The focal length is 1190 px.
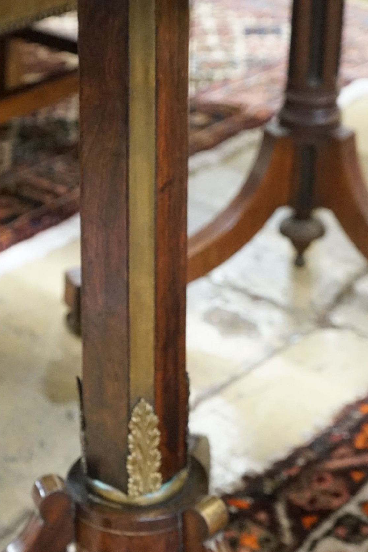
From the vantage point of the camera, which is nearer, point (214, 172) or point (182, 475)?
point (182, 475)

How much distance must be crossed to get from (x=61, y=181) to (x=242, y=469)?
952 millimetres

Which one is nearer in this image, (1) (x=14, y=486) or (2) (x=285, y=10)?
(1) (x=14, y=486)

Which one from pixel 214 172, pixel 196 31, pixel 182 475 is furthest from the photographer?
pixel 196 31

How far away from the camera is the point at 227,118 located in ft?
8.64

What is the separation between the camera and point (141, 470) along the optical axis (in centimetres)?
109

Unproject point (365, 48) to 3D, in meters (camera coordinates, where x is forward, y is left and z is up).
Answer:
(3.09, -0.46, 0.58)

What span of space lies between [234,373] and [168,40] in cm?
89

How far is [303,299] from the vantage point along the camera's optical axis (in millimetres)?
1957

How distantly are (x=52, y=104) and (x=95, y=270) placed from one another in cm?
143

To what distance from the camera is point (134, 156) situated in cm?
96

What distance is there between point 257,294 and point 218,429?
1.30ft

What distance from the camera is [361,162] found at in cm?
238

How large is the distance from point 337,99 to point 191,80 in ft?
3.47

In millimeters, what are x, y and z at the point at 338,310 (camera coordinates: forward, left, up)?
(1933, -246, -56)

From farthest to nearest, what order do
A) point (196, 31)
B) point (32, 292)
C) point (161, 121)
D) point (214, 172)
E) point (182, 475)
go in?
point (196, 31)
point (214, 172)
point (32, 292)
point (182, 475)
point (161, 121)

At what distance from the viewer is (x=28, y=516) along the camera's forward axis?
126 cm

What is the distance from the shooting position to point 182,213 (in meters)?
1.02

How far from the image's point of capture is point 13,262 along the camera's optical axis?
6.69ft

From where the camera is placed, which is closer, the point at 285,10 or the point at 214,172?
the point at 214,172

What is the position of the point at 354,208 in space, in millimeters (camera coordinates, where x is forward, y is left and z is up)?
(1835, -257, 102)

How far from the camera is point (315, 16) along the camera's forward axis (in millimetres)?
1738

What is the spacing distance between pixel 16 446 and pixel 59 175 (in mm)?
900
